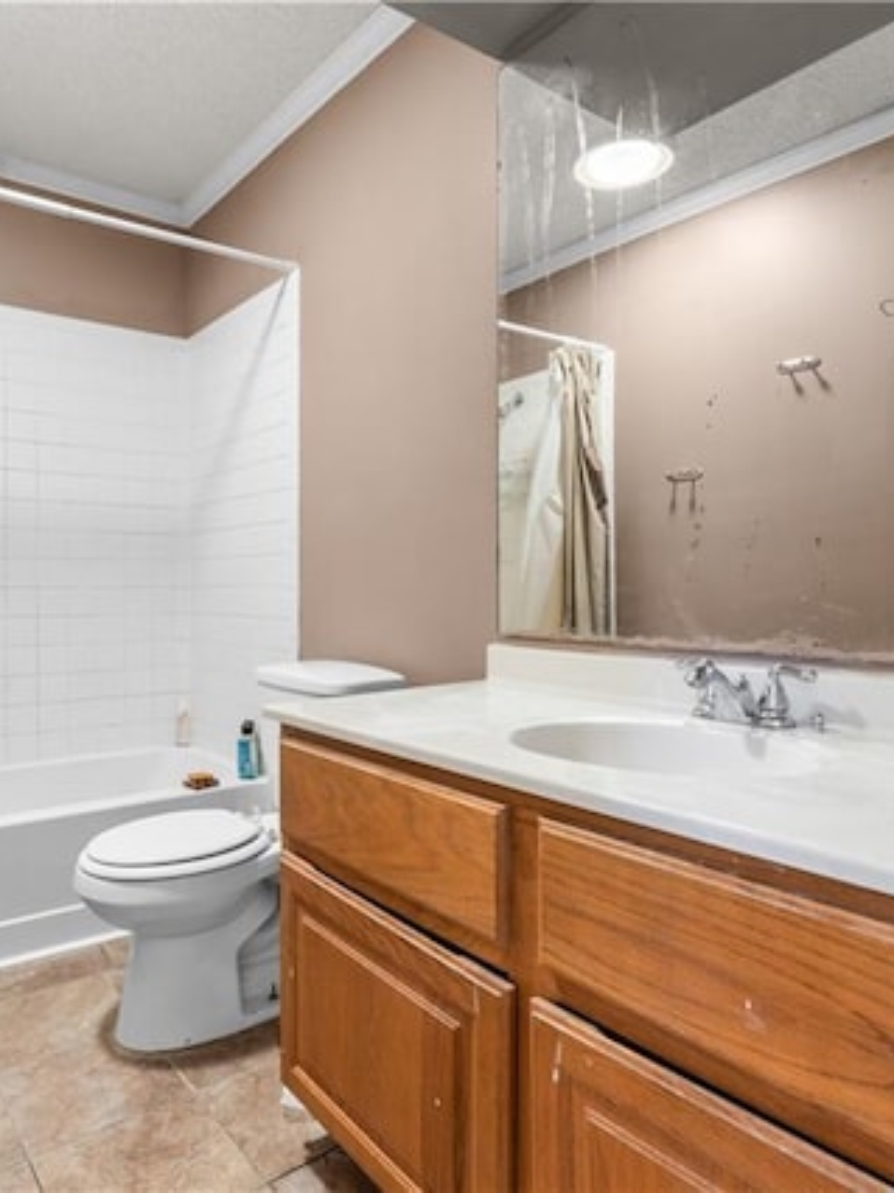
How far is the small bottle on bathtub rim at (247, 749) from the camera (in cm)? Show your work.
Edges: (247, 718), (250, 780)
Actual size ≈ 19.4 cm
Size in pixels = √((250 - 247)² + (780 - 718)²) = 62 px
Focal length ≈ 810 px
Depth = focal length × actual size / size in pixels = 810 × 19.4 / 62 = 253.5 cm
